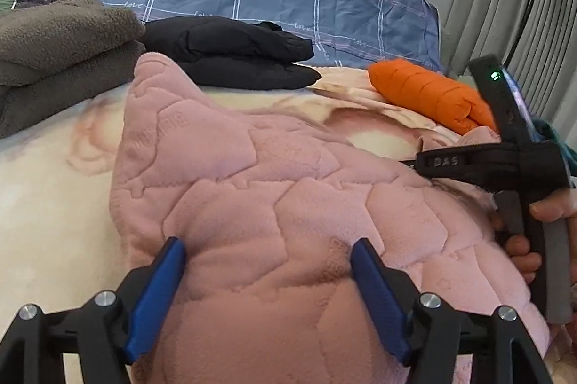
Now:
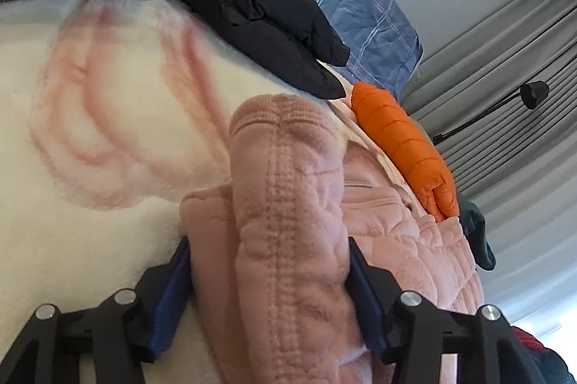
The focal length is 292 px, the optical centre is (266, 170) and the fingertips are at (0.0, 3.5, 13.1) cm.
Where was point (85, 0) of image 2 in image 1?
[92, 99]
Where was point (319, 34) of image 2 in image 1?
[262, 42]
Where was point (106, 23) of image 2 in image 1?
[103, 105]
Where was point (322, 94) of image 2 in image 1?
[293, 85]
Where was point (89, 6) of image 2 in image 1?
[93, 101]
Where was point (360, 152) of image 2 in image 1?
[354, 113]
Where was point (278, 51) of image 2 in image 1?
[227, 71]
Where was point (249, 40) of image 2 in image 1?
[198, 74]
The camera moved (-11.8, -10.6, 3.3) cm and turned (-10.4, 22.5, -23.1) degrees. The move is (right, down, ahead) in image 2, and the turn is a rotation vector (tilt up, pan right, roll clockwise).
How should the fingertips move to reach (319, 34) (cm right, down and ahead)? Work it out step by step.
Same point in image 1: (262, 42)
Lens distortion: noticeable, but triangulation still works here
With the camera's turn undone = (262, 42) rotated by (10.4, -22.5, 23.1) degrees = (210, -50)
Disparity in x = 210 - 319 = -109 px
Pixels from centre = 210 - 266 = -56 px
Depth = (focal length * move right - pixels from centre * move ahead) / disparity = (292 * (-11.8) - (-56) * 3.3) / (-109) = (-3445.6 - (-184.8)) / (-109) = -3260.8 / (-109) = 29.9 cm
Right of the camera ~ 6.0 cm
Down from the camera ~ -15.3 cm
Offset = (right, down, depth) - fingertips = (6.0, -15.3, 29.9) - (0.0, 3.5, 13.1) = (6.0, -18.8, 16.8) cm
Between the fingers? no
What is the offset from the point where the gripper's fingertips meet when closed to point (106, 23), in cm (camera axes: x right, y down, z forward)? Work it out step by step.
Same point in image 1: (103, 105)
Lens distortion: too large to triangulate
Depth by eye ~ 14.3 cm
Right of the camera ~ -9.9 cm
Down from the camera ~ -9.0 cm
Offset = (right, down, depth) - fingertips = (-9.9, -9.0, 14.3) - (0.0, 3.5, 13.1) = (-9.9, -12.5, 1.2) cm
Between the fingers? no
